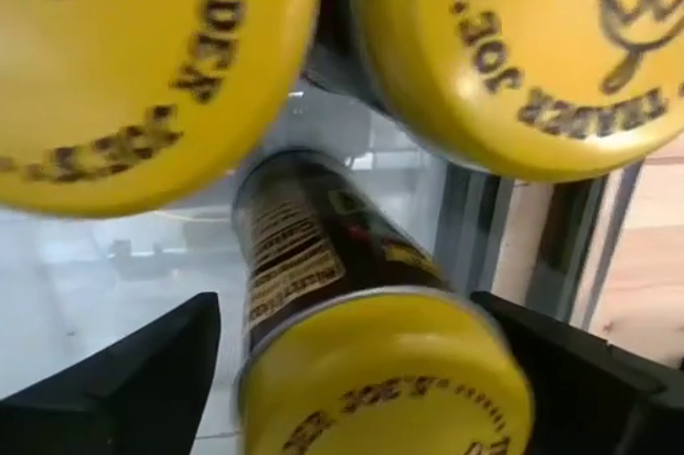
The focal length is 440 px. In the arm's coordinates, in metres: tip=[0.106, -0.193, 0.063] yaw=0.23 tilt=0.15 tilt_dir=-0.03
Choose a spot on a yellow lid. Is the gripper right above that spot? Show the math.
Yellow lid: pixel (76, 102)
Spot straight below the gripper: (346, 310)
Gap right in the picture ≈ -0.039 m
Gap up in the picture ≈ 0.055 m
Picture right, in the arm's axes = (cos(yaw), sin(yaw)) = (cos(0.23), sin(0.23)) = (0.974, 0.228)
Picture up, in the arm's axes = (-sin(yaw), cos(yaw)) = (-0.228, 0.974)
Move = gap right · picture right + gap up · picture up = -0.039 · (0.974, 0.228) + 0.055 · (-0.228, 0.974) = (-0.051, 0.045) m
New position = tip + move = (0.106, -0.193) + (-0.051, 0.045) = (0.055, -0.148) m
Distance to move = √((-0.051)² + 0.045²) = 0.068 m
Lined up (within 0.02 m)? 0.068 ≥ 0.02, so no
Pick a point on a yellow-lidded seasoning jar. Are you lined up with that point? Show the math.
Yellow-lidded seasoning jar: pixel (383, 390)
Spot straight below the gripper: (346, 310)
Gap right in the picture ≈ -0.007 m (measured parallel to the ground, though from here the point appears right of the landing spot)
Gap up in the picture ≈ 0.015 m (measured parallel to the ground, though from here the point appears below the landing spot)
Picture right, in the arm's axes = (cos(yaw), sin(yaw)) = (cos(0.23), sin(0.23)) = (0.974, 0.228)
Picture up, in the arm's axes = (-sin(yaw), cos(yaw)) = (-0.228, 0.974)
Move = gap right · picture right + gap up · picture up = -0.007 · (0.974, 0.228) + 0.015 · (-0.228, 0.974) = (-0.010, 0.013) m
New position = tip + move = (0.106, -0.193) + (-0.010, 0.013) = (0.096, -0.180) m
Distance to move = √((-0.010)² + 0.013²) = 0.016 m
Lined up (within 0.02 m)? 0.016 < 0.02, so yes
